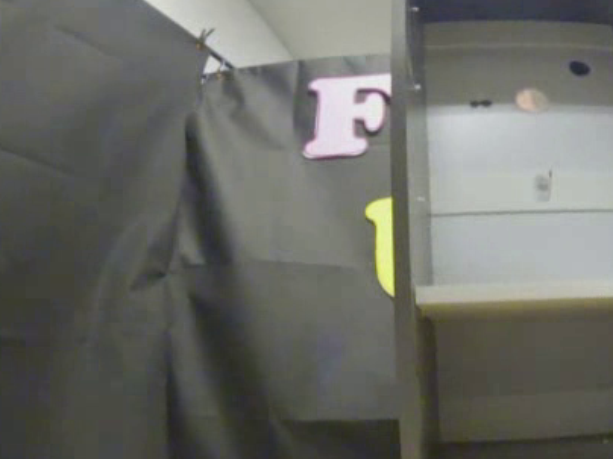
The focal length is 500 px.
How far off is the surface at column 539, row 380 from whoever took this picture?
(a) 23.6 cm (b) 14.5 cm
(a) 23.6 cm
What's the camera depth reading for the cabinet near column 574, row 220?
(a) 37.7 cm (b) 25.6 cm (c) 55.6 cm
(b) 25.6 cm
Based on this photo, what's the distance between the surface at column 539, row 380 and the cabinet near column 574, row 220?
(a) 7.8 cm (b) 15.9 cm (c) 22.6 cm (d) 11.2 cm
(d) 11.2 cm
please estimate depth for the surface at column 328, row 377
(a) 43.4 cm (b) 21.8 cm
(a) 43.4 cm
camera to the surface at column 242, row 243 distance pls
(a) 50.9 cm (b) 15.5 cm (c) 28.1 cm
(a) 50.9 cm
